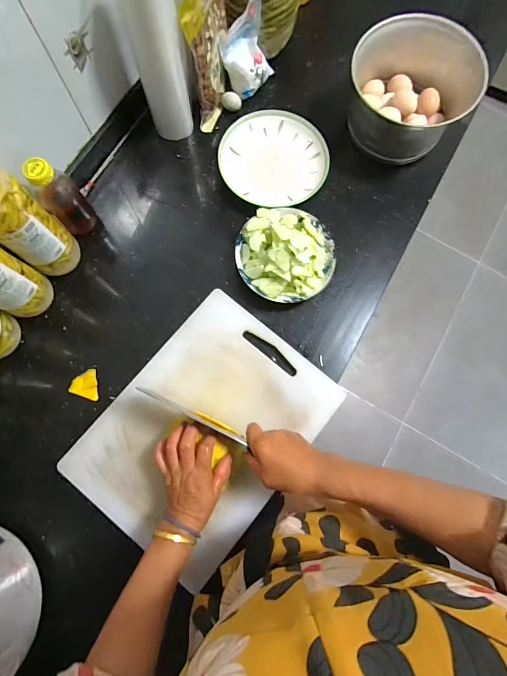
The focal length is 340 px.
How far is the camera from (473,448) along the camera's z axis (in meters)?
1.43

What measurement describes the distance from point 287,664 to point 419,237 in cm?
167.2

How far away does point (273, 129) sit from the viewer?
658 millimetres

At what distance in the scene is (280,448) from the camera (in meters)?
0.43

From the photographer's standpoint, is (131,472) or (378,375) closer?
(131,472)

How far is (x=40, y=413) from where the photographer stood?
55.7 cm

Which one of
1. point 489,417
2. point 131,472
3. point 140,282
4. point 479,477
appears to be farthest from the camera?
point 489,417

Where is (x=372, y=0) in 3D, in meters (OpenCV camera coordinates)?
(0.253, -0.721, 0.731)

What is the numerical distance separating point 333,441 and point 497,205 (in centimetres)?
124.8

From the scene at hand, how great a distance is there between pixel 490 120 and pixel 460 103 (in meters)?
1.36

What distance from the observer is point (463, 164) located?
1.67 meters

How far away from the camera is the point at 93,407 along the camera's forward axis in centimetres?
56.1

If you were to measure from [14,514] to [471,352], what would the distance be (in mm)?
1570

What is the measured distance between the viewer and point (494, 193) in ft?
4.98

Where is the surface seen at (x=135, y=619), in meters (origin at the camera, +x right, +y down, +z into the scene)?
(-0.122, 0.292, 0.355)

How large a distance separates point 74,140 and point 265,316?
0.45m

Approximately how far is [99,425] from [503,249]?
160.1 centimetres

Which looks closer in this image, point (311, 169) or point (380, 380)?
point (311, 169)

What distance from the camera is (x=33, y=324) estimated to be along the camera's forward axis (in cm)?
59.0

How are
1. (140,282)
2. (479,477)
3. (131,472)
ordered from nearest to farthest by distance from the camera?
(131,472) → (140,282) → (479,477)

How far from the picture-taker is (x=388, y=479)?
1.211 ft

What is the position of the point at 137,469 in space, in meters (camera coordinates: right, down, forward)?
(-0.181, 0.205, 0.533)

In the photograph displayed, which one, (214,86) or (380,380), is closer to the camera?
(214,86)
